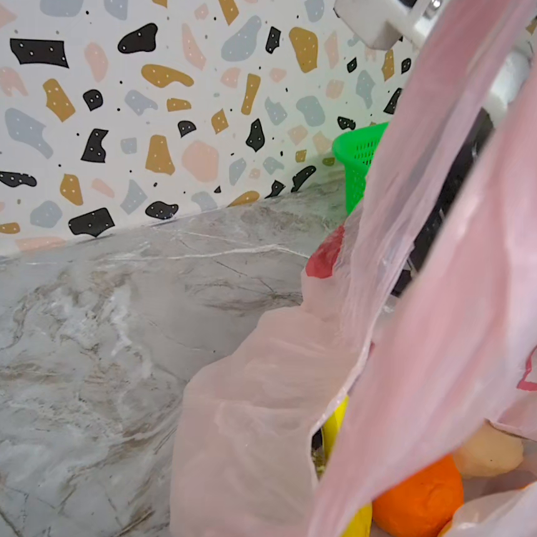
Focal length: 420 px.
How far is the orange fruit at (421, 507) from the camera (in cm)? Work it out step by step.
Actual span ≈ 6.3 cm
Opposite edges: (385, 530), (462, 483)
Span in pixels = √((462 - 385)² + (530 - 483)²) = 90 px
Distance = focal length · actual span / span in pixels = 420 · 6.3 / 90 = 29.4 cm
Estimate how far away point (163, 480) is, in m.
0.340
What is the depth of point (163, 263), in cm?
53.5
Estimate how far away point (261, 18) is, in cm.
54.3
